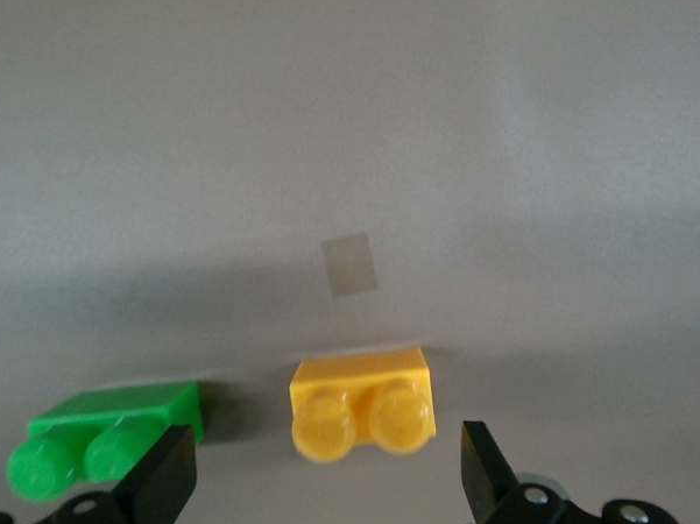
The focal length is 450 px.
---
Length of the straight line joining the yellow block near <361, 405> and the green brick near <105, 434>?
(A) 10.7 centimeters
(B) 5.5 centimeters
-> (A)
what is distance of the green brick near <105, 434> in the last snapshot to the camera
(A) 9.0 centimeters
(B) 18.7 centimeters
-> (B)
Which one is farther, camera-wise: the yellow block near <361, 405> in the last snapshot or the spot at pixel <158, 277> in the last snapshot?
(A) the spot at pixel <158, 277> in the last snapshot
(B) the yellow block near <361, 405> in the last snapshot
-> (A)
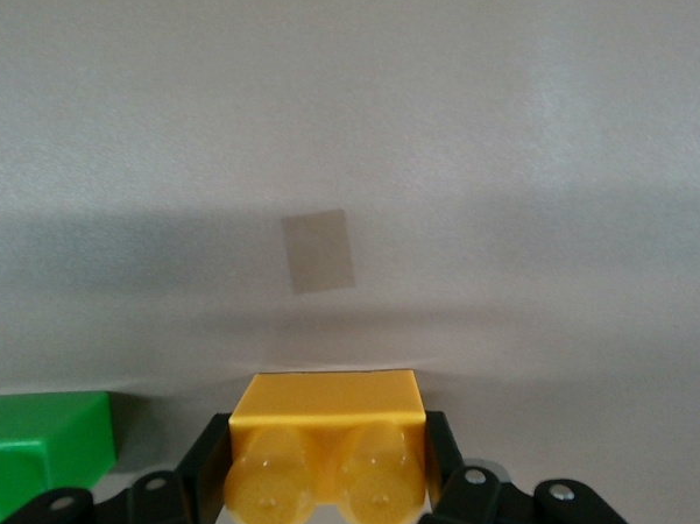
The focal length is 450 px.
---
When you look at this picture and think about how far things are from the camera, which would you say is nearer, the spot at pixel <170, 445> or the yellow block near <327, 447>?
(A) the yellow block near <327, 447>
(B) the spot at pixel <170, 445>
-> (A)
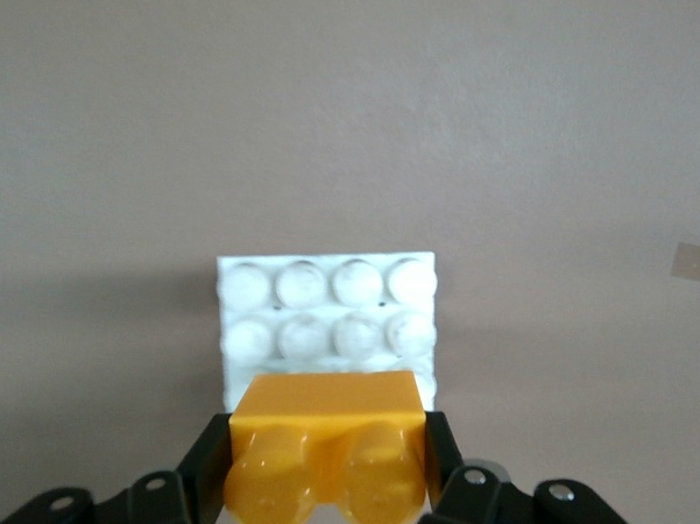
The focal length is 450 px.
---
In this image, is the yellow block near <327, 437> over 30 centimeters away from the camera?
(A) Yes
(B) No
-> (B)
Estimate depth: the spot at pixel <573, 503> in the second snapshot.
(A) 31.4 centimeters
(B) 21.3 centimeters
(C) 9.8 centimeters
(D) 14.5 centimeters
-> (C)
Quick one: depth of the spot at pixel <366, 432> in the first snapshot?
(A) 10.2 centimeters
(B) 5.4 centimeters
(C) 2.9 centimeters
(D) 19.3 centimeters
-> (D)
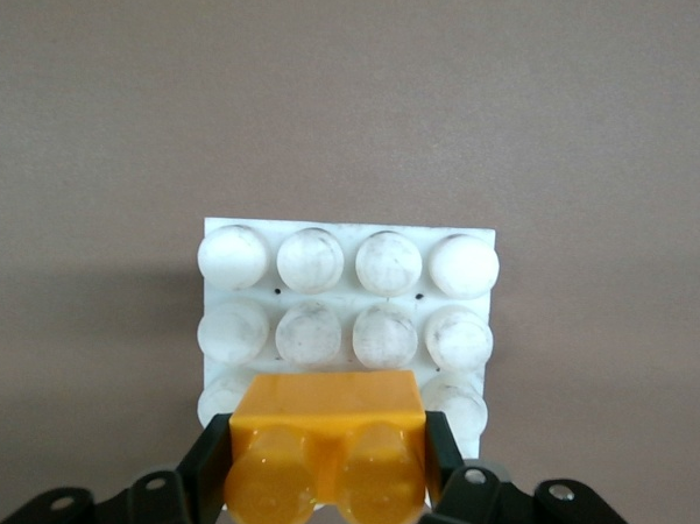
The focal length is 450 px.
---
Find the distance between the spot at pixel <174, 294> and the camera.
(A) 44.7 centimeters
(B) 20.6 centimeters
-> (B)
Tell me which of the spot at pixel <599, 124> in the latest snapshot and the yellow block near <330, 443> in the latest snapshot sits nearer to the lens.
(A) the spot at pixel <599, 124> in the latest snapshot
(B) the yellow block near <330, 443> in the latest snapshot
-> (B)
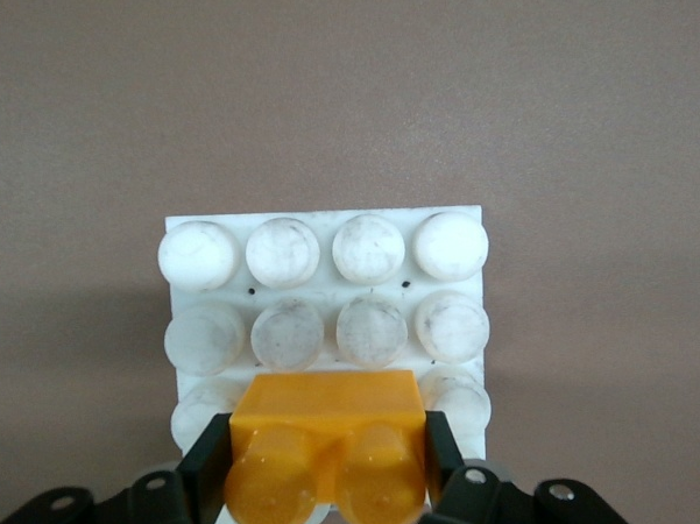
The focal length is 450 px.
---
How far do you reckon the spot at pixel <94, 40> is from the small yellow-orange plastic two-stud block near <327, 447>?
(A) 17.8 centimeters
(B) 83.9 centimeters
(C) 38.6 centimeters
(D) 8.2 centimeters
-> (A)
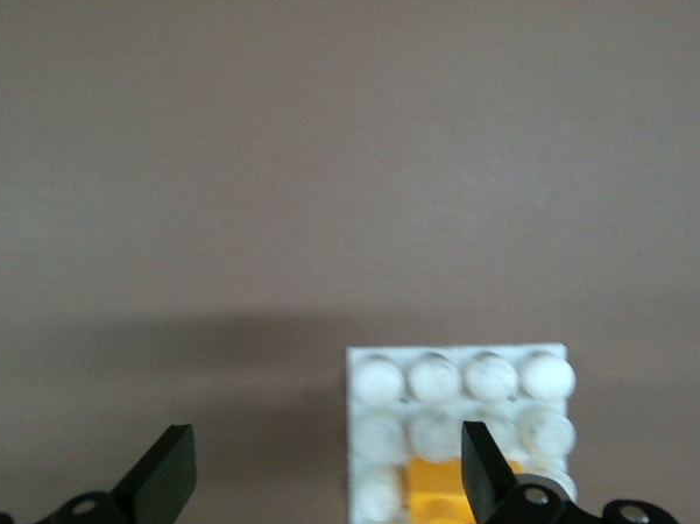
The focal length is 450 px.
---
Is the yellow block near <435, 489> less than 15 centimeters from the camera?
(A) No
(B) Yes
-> (A)
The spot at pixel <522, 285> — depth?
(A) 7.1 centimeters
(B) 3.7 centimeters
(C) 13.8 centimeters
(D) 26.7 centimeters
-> (D)
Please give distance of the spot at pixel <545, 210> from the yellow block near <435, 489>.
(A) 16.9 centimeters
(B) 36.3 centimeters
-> (A)
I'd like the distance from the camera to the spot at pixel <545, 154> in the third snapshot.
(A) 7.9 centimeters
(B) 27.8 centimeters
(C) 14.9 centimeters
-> (B)
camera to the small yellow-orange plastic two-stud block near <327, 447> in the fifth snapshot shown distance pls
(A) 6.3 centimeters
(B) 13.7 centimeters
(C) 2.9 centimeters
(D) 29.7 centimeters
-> (B)
